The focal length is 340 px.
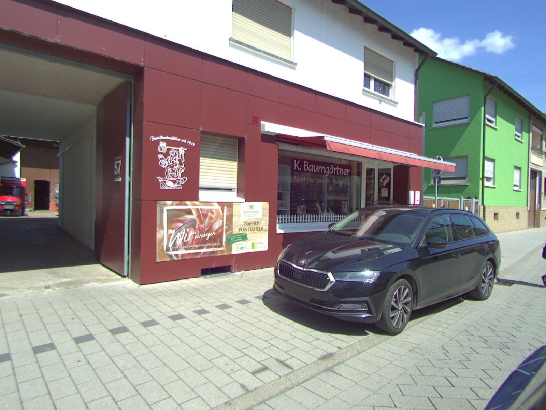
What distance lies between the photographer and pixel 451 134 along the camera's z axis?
17515mm

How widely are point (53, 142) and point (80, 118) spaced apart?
487cm

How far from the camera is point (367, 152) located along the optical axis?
282 inches

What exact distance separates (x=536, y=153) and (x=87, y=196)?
26.7 metres

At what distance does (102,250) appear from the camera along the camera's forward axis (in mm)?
6920

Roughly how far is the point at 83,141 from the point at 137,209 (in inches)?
205

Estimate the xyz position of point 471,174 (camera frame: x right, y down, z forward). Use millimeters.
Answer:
(9499, -1395, 16834)

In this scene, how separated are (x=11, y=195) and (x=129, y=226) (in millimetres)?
14873

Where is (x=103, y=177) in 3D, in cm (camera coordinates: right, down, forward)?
(-357, -56, 693)

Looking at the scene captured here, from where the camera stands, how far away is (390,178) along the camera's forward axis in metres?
11.8

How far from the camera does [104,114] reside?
22.7ft

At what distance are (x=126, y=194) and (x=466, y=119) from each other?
16999 mm

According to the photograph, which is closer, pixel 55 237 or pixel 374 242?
pixel 374 242

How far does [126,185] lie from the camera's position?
19.1ft

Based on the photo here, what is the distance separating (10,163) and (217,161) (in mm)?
20550

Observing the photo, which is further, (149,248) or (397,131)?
(397,131)

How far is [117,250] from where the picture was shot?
6188mm

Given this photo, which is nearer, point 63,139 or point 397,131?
point 397,131

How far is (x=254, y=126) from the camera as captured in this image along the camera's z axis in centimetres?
695

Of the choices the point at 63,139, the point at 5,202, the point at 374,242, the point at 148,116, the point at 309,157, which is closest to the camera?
the point at 374,242

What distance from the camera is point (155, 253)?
5606mm

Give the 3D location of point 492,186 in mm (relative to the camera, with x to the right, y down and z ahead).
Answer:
(10800, -905, 17412)

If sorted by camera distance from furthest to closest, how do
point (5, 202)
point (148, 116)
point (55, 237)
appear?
point (5, 202), point (55, 237), point (148, 116)
